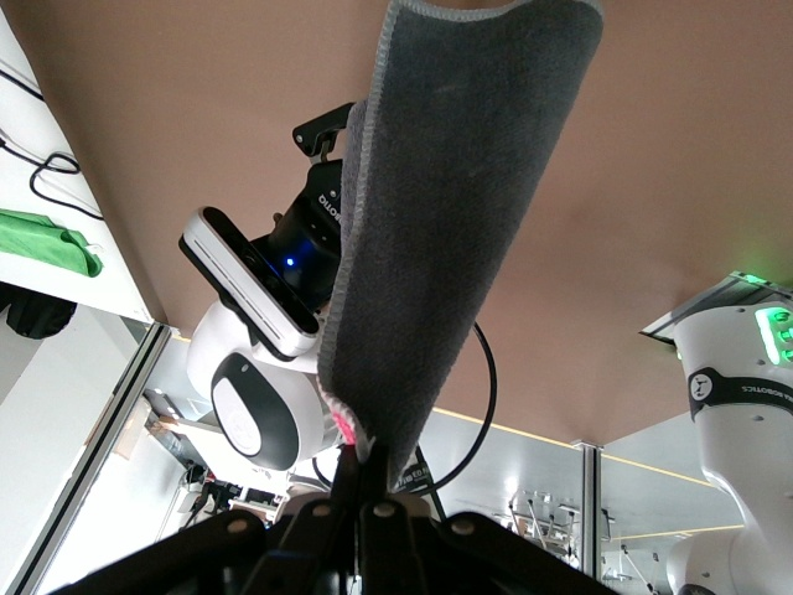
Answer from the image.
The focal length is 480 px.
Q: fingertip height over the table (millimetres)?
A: The tips are 412 mm up.
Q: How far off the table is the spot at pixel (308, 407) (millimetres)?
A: Its height is 332 mm.
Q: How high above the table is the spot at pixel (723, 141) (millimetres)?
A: It's 0 mm up.
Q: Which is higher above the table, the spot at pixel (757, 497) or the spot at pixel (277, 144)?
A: It's the spot at pixel (757, 497).
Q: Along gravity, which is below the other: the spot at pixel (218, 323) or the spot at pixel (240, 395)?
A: The spot at pixel (218, 323) is lower.
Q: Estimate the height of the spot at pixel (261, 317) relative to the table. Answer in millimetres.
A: It's 304 mm up.
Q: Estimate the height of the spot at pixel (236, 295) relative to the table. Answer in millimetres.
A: Its height is 293 mm.
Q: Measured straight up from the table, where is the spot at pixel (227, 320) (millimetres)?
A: It's 284 mm up.
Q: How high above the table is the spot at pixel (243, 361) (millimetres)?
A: It's 314 mm up.
